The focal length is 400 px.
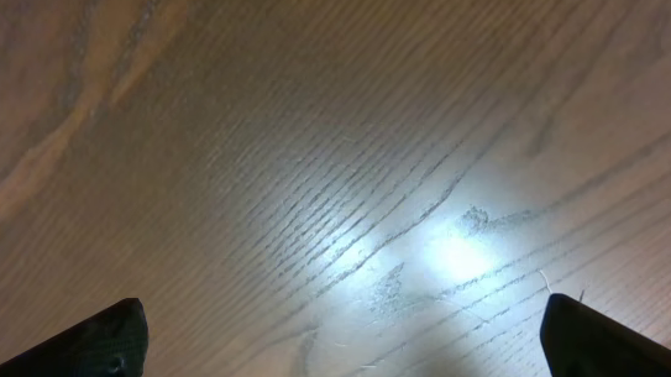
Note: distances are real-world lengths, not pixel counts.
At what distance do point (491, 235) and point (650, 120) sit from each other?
0.351 ft

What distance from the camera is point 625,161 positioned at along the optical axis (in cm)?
22.6

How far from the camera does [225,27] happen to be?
0.197 meters

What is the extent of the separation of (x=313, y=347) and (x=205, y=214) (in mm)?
119

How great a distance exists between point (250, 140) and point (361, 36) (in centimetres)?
8.0

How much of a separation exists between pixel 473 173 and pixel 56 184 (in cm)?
23.8

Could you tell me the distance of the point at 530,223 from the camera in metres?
0.241

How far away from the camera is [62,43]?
7.87 inches

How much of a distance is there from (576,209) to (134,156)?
0.259 m

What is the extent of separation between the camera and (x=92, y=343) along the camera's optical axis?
77mm

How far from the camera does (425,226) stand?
0.241 metres

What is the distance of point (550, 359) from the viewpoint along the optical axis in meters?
0.092

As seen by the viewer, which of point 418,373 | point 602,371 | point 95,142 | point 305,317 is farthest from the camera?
point 418,373

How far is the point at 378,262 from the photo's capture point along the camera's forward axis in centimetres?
25.0

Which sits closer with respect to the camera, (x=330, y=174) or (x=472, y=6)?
(x=472, y=6)

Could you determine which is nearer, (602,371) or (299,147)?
(602,371)

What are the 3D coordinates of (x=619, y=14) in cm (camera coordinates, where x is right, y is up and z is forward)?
(14.3, 8.8, 19.6)

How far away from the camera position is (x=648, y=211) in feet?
0.783

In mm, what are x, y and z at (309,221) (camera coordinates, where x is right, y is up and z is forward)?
(-15, -20, 239)

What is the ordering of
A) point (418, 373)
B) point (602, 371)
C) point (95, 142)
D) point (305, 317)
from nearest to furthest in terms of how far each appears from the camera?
point (602, 371) → point (95, 142) → point (305, 317) → point (418, 373)

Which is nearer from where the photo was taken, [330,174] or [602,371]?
[602,371]

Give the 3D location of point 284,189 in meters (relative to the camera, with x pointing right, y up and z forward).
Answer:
(-0.029, -0.001, 0.231)

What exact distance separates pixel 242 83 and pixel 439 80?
0.336ft
